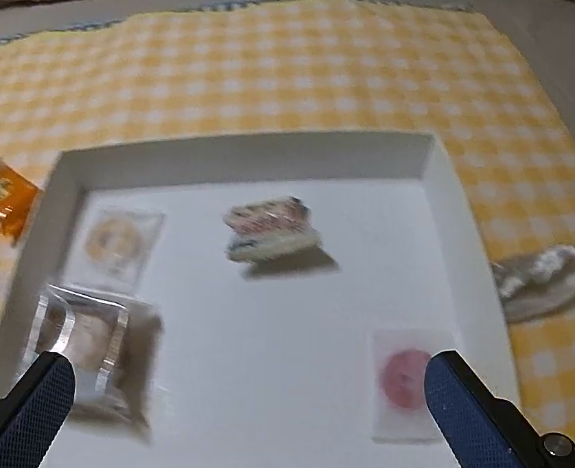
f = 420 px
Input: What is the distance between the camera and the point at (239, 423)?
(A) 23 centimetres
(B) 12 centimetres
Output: (A)
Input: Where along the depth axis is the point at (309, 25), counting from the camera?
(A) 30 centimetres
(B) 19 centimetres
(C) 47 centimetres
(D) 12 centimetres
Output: (C)
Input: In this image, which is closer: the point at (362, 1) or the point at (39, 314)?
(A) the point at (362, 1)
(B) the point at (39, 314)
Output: (B)
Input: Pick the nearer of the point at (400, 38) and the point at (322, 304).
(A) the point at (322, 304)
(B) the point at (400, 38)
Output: (A)
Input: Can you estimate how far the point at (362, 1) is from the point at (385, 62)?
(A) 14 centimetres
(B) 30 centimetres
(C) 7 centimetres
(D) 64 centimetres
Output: (A)
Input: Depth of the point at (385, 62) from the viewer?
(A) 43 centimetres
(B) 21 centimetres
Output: (A)
